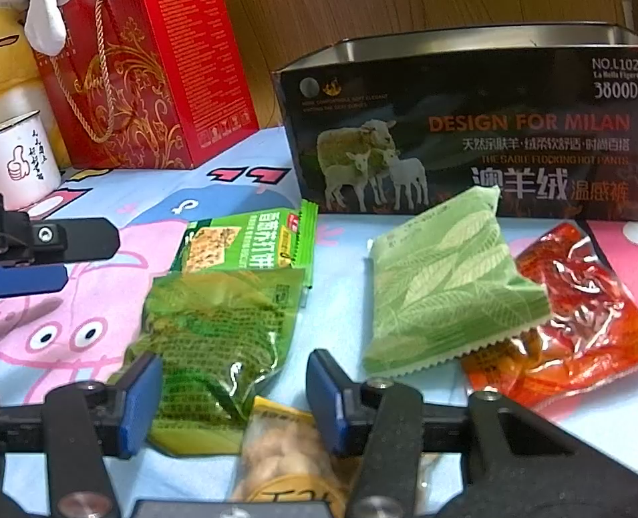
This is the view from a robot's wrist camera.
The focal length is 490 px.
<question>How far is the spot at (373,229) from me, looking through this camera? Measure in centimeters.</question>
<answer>25.8 centimeters, roughly.</answer>
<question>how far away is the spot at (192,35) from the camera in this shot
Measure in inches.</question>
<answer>Somewhere near 15.3 inches.</answer>
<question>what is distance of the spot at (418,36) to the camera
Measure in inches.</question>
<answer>About 12.6 inches.</answer>
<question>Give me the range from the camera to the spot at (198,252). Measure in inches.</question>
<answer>Close to 9.2 inches.</answer>
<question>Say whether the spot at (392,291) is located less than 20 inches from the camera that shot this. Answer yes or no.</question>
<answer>yes</answer>
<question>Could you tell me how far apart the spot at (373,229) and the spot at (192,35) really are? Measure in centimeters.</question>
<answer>I'd say 25.7 centimeters.</answer>
